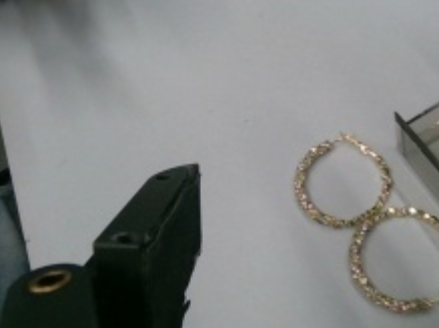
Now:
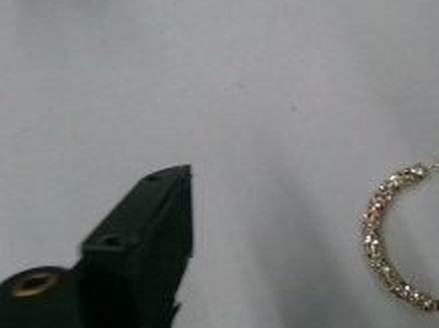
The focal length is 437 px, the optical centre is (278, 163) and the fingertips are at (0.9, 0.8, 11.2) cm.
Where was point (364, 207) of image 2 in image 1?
[293, 171]
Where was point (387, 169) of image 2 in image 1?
[307, 147]
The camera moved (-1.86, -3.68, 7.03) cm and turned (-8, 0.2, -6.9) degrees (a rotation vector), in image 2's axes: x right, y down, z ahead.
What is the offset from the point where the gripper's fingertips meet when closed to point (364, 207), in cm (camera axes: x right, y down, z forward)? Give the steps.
Same point in image 1: (293, 171)
Lens distortion: small
Corrected for the turn = (293, 171) rotated by (8, -0.2, 6.9) degrees = (294, 112)
Parallax in y = 112 - 207 = -95 px
Pixels from centre = 112 - 163 = -51 px
Depth = (focal length × move down - pixels from centre × move ahead) / parallax = (437 × (-3.68) - (-51) × 7.03) / (-95) = (-1608.16 - (-358.53)) / (-95) = -1249.63 / (-95) = 13.2 cm
Right of the camera = (x - centre x) × depth / focal length = (364 - 278) × 13.2 / 437 = 2.6 cm
Down from the camera = (y - centre y) × depth / focal length = (207 - 163) × 13.2 / 437 = 1.3 cm
From the fingertips = (right, down, depth) - fingertips = (2.6, 1.3, 13.2) - (0.9, 0.8, 11.2) = (1.7, 0.5, 2.0) cm
If I closed now, would that point be between the fingertips? no
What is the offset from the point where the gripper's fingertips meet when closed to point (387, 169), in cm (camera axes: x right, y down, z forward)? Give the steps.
Same point in image 1: (307, 147)
Lens distortion: small
Corrected for the turn = (307, 147) rotated by (8, -0.2, 6.9) degrees = (311, 89)
Parallax in y = 89 - 169 = -80 px
Pixels from centre = 89 - 163 = -74 px
Depth = (focal length × move down - pixels from centre × move ahead) / parallax = (437 × (-3.68) - (-74) × 7.03) / (-80) = (-1608.16 - (-520.22)) / (-80) = -1087.94 / (-80) = 13.6 cm
Right of the camera = (x - centre x) × depth / focal length = (387 - 278) × 13.6 / 437 = 3.4 cm
Down from the camera = (y - centre y) × depth / focal length = (169 - 163) × 13.6 / 437 = 0.2 cm
From the fingertips = (right, down, depth) - fingertips = (3.4, 0.2, 13.6) - (0.9, 0.8, 11.2) = (2.5, -0.6, 2.4) cm
If I closed now, would that point be between the fingertips? no
